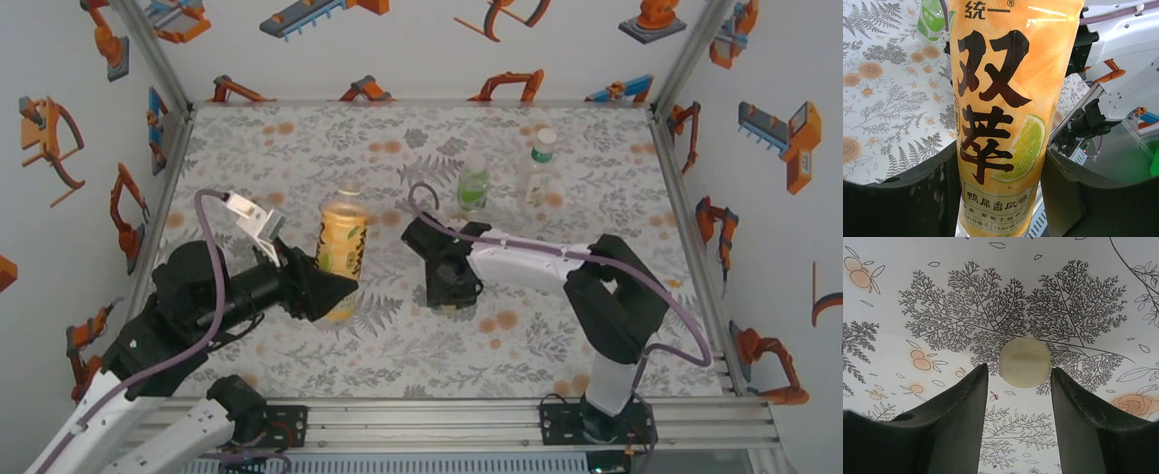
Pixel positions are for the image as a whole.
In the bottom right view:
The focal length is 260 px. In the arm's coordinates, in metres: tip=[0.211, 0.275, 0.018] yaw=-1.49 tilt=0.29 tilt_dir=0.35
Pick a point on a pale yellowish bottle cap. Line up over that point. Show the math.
Pale yellowish bottle cap: pixel (1024, 362)
Going straight down, the gripper lands at: (1018, 371)
Offset right in the picture ≈ 0.004 m
Offset up in the picture ≈ 0.013 m
Picture right, in the arm's axes = (cos(yaw), sin(yaw)) = (cos(-1.49), sin(-1.49)) = (0.081, -0.997)
Picture up, in the arm's axes = (-sin(yaw), cos(yaw)) = (0.997, 0.081)
Move = offset right × picture right + offset up × picture up = 0.004 × (0.081, -0.997) + 0.013 × (0.997, 0.081) = (0.013, -0.003) m
Target = tip + move = (0.211, 0.275) + (0.013, -0.003) = (0.224, 0.272) m
Distance to move = √(0.013² + (-0.003)²) = 0.013 m
Lined up to begin with (within 0.02 m)? 0.013 < 0.02, so yes
